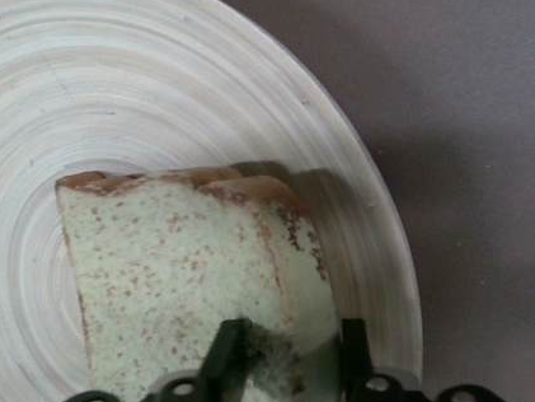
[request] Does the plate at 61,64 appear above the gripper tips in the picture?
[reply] Yes.
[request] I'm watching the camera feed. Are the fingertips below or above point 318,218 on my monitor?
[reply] Below.
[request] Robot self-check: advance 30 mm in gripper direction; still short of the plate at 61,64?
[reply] Yes.
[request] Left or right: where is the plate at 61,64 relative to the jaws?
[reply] Left.
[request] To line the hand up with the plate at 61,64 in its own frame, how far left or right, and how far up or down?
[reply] Left: 104 mm, up: 99 mm.
